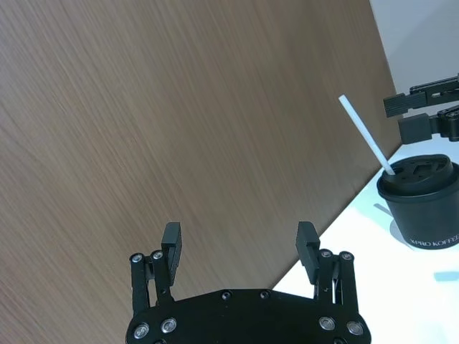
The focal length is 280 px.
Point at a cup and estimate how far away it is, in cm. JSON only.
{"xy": [423, 194], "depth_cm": 30.4}
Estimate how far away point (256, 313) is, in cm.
12.9
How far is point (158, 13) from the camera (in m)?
0.321
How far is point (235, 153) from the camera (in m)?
0.382
